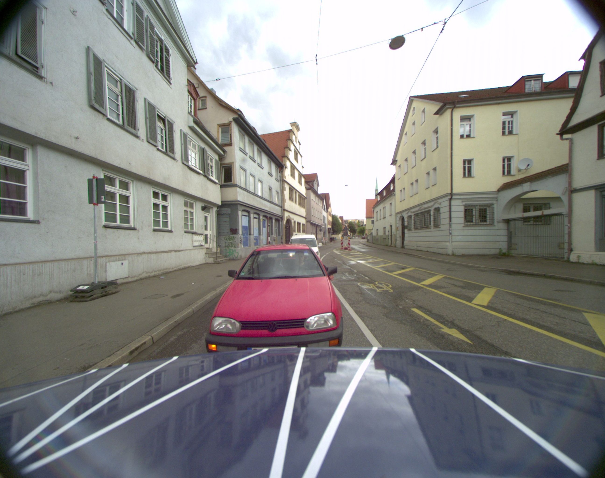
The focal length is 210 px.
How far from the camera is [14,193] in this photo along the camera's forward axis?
14.4ft

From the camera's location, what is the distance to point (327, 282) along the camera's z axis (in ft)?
11.6

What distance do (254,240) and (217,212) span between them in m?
3.92

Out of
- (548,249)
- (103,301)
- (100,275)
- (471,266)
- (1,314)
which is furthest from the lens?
(548,249)

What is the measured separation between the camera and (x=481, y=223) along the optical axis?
1540 centimetres

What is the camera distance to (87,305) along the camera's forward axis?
16.0 feet

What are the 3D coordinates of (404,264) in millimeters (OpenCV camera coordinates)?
(6063, 1366, 12796)

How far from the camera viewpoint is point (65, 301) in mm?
5020

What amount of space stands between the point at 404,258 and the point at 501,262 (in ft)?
17.9

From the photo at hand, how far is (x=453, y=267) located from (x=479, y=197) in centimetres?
743

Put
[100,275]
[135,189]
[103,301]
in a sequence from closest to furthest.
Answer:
[103,301] < [100,275] < [135,189]

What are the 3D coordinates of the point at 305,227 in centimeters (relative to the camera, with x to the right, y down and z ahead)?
(34, -218, 3432)

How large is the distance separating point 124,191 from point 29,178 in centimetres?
264

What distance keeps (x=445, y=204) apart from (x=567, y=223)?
6.11 meters

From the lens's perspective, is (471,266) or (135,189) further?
(471,266)

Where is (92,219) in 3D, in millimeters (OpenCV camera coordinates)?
(-5788, -600, 5827)

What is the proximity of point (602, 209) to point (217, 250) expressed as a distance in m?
19.4

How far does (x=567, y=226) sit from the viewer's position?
10741mm

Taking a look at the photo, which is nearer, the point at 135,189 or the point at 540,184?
the point at 135,189

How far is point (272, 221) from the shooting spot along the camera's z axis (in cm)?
2100

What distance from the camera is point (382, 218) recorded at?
34.7 meters

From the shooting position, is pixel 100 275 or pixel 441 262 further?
pixel 441 262

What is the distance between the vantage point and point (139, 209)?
7457 mm
